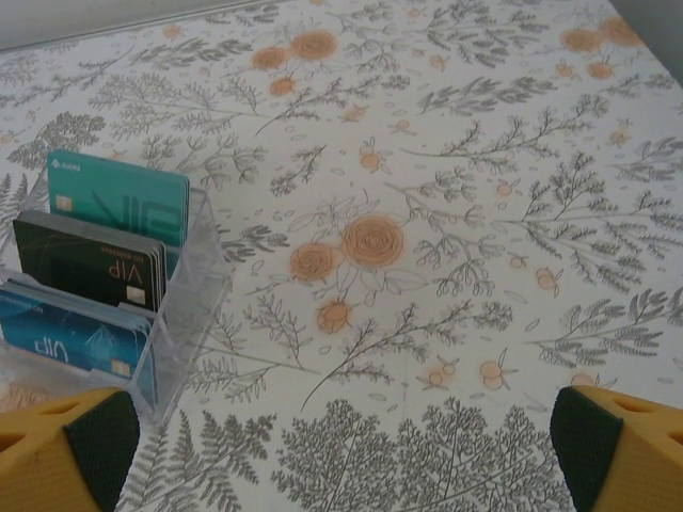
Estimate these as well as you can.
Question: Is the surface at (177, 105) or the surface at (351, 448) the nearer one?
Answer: the surface at (351, 448)

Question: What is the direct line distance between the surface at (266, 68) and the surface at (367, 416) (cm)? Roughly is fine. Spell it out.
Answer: twenty-nine centimetres

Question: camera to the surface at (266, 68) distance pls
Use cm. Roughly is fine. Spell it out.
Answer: thirty-six centimetres

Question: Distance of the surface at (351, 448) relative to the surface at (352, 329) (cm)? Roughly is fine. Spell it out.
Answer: six centimetres

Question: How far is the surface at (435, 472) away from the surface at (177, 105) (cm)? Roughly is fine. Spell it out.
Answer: thirty-two centimetres

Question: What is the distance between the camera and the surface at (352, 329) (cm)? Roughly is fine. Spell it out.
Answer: twenty-five centimetres

